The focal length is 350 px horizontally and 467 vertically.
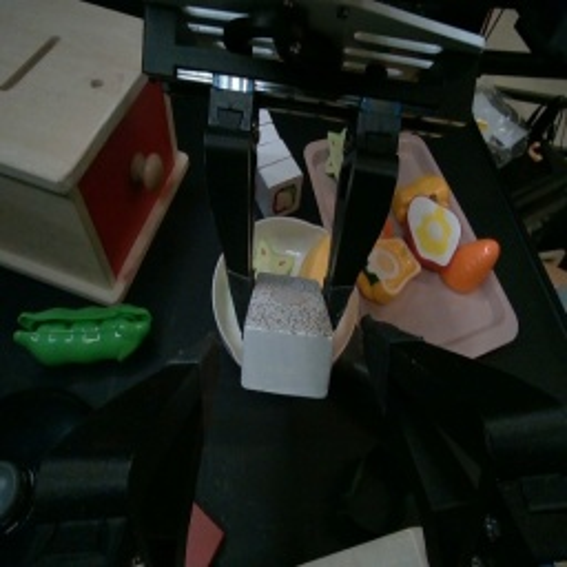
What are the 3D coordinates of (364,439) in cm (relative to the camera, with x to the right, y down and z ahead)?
(6.6, 9.6, 28.7)

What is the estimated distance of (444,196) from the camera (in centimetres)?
40.6

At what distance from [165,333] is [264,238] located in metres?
0.11

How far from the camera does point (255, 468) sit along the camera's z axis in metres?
0.27

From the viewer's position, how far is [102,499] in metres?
0.07

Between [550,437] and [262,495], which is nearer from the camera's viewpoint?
[550,437]

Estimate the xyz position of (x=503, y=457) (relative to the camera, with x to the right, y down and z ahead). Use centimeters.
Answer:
(4.6, 2.7, 7.1)

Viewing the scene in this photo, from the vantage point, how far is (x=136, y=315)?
0.941 feet

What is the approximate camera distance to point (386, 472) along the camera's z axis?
0.28 metres

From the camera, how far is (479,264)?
1.137ft

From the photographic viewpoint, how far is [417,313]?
1.139ft

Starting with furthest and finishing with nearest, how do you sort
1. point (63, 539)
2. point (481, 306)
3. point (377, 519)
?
point (481, 306) > point (377, 519) > point (63, 539)

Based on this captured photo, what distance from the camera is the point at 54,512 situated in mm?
68

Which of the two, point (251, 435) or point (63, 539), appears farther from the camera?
point (251, 435)

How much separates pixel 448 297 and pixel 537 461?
31.3cm

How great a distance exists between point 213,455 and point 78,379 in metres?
0.12

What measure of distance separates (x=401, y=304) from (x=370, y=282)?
43 millimetres

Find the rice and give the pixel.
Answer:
(289, 346)
